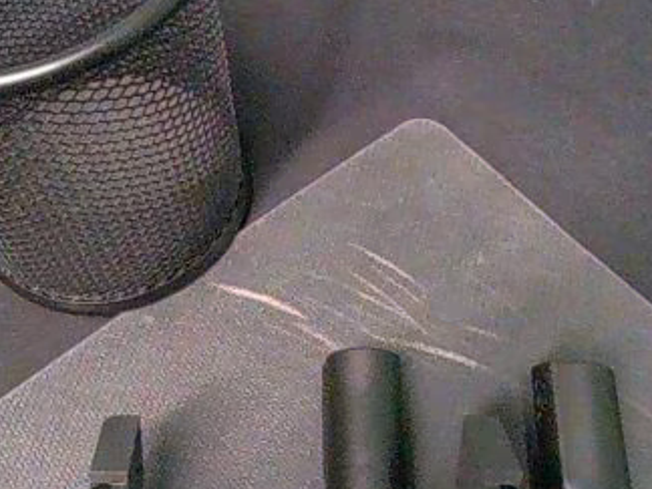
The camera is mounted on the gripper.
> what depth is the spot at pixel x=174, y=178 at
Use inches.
It's roughly 7.3 inches from the lens.
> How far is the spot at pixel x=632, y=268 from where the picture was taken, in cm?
Its depth is about 22.8 centimetres.
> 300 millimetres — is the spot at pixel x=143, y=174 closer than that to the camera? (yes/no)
Yes.
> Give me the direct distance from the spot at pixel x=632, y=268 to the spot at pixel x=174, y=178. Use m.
I get 0.130 metres.
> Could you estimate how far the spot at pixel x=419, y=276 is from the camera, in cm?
Looks like 22.5 centimetres.
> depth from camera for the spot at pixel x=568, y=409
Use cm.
Estimated at 18.9 centimetres.
